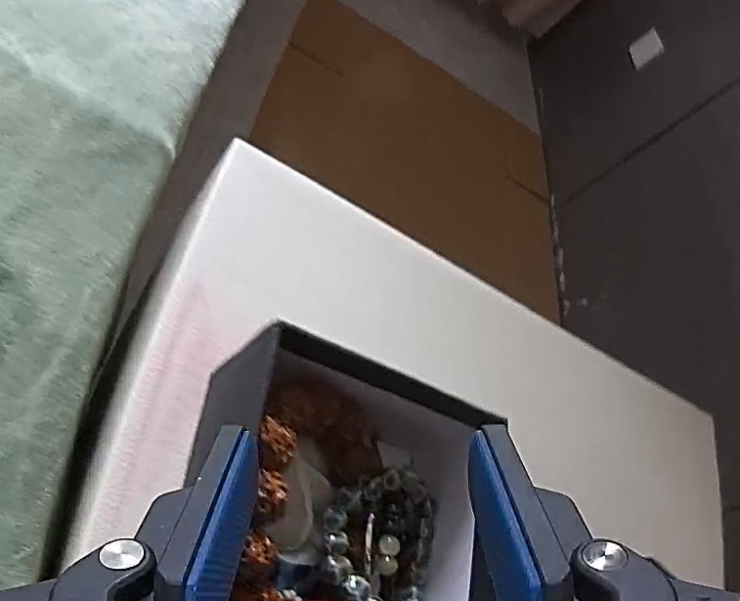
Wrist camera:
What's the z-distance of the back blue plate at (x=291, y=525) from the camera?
not found
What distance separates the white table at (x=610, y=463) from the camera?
approx. 13.7 inches
